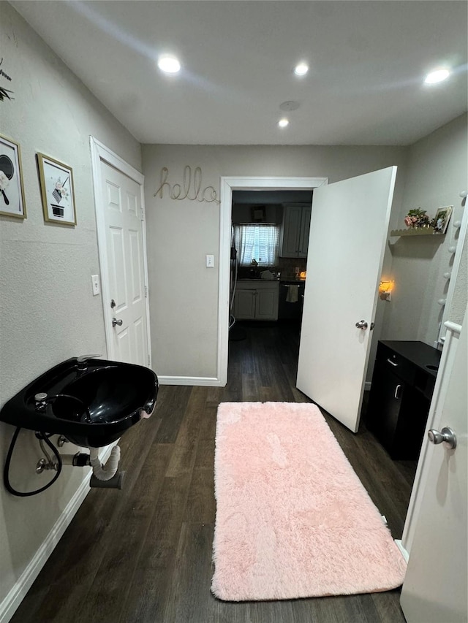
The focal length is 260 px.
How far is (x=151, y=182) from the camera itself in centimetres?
234

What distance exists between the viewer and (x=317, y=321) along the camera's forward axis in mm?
2426

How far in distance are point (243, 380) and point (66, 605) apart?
2.06 metres

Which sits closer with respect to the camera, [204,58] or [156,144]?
[204,58]

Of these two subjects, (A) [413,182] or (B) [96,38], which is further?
(A) [413,182]

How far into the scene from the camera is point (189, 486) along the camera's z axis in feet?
5.27

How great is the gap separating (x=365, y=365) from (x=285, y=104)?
1873 mm

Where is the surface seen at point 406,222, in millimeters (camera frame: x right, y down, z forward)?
(1401, -723, 2098)

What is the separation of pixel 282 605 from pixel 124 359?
1.72 m

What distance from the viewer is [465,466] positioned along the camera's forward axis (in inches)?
30.4

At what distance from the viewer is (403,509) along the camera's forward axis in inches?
59.0

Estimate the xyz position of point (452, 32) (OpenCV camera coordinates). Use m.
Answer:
(0.90, -1.15, 1.07)

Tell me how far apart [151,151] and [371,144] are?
1.93 meters

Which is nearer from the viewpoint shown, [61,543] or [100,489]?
[61,543]

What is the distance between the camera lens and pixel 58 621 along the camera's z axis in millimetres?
1011

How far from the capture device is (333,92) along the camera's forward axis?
1472 millimetres

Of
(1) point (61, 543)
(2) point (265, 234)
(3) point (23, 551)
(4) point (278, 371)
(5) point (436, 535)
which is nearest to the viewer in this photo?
(5) point (436, 535)

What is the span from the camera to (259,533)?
1330mm

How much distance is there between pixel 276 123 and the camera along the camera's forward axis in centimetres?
185

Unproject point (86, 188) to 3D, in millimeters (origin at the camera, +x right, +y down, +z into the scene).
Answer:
(-847, -710, 1488)

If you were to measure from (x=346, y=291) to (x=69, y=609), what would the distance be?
234 cm

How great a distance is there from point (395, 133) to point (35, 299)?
8.71 feet

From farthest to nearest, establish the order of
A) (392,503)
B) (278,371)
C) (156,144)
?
(278,371)
(156,144)
(392,503)
